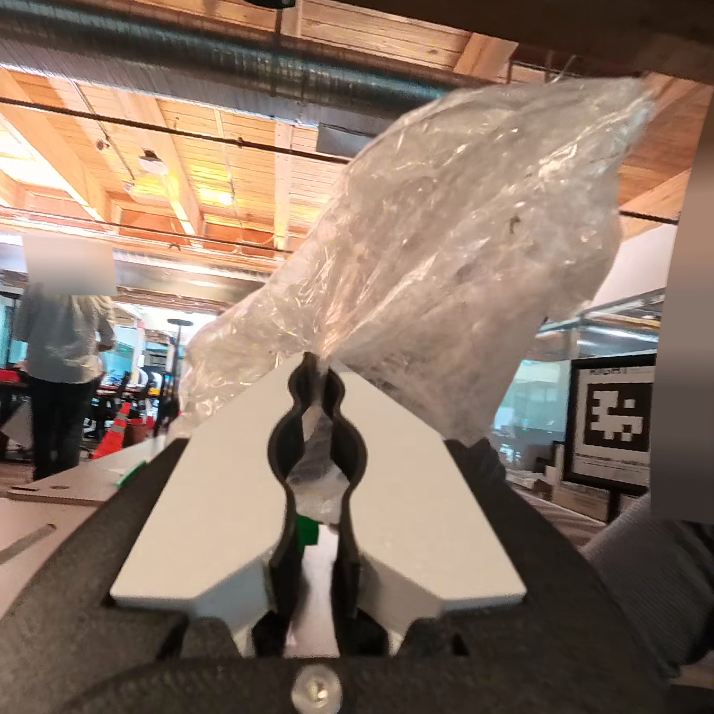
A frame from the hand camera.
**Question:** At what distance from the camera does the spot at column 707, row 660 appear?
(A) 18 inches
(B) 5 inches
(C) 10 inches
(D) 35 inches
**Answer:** (A) 18 inches

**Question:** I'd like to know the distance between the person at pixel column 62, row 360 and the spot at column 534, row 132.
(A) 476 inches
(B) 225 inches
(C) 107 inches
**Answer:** (C) 107 inches

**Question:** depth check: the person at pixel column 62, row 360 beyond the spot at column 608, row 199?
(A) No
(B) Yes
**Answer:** (B) Yes

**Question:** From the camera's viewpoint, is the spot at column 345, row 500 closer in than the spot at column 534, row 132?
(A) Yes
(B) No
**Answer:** (A) Yes

